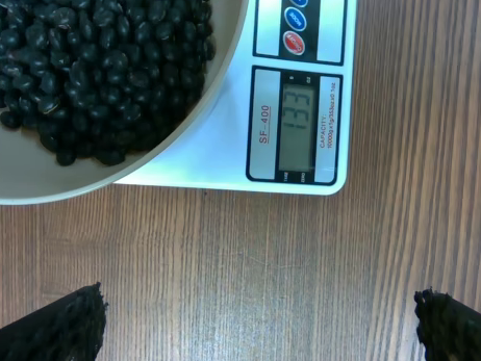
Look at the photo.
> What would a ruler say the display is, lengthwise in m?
about 0.05 m
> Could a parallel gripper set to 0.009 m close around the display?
no
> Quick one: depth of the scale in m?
about 0.20 m
